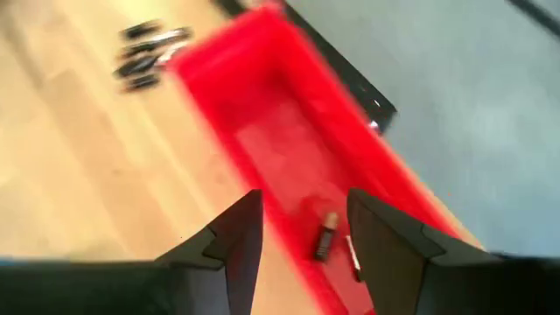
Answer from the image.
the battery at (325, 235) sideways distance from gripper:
right 1.4 in
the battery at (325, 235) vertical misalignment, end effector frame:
down 4.5 in
